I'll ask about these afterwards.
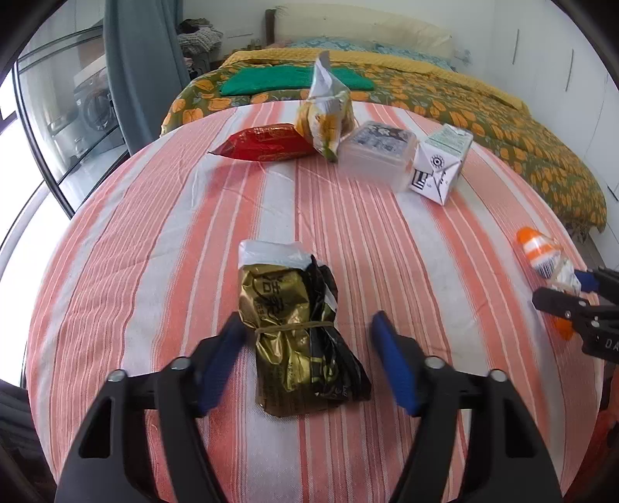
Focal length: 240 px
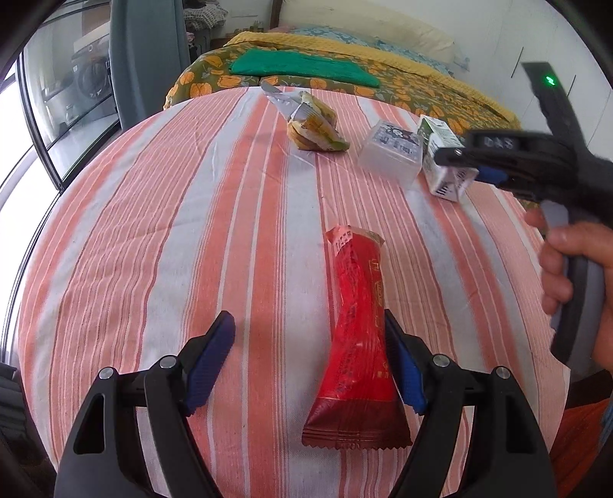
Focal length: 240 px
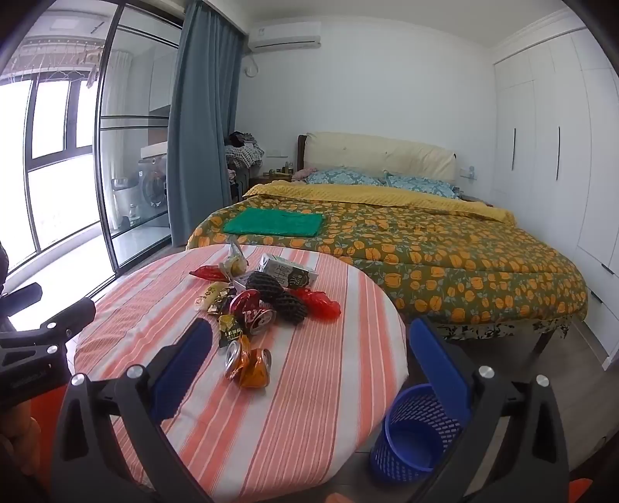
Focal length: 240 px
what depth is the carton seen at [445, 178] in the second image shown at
Approx. 0.191 m.
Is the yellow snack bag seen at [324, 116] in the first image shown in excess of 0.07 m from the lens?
Yes.
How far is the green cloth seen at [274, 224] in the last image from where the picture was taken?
Approx. 0.875 m.
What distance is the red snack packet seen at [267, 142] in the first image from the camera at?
Approx. 0.194 m.
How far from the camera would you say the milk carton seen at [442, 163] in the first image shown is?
Approx. 0.154 m.
